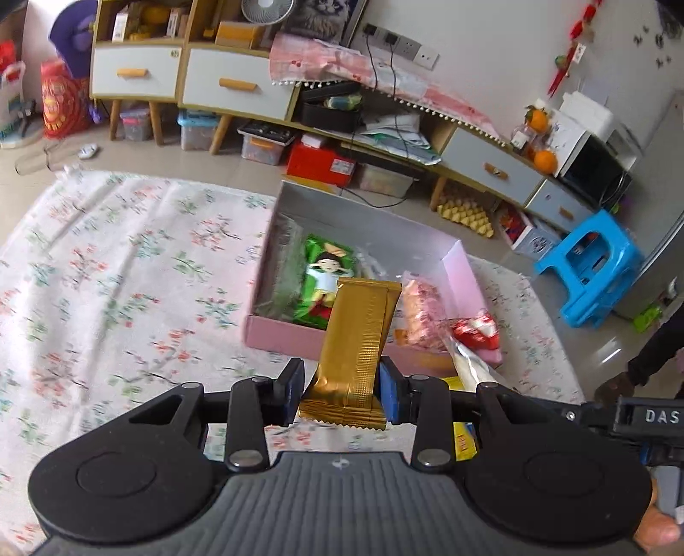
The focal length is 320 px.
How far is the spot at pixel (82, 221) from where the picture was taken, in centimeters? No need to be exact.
26cm.

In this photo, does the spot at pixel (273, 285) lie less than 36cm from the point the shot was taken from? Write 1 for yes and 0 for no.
1

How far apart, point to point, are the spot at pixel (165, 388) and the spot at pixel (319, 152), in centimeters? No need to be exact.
96cm.

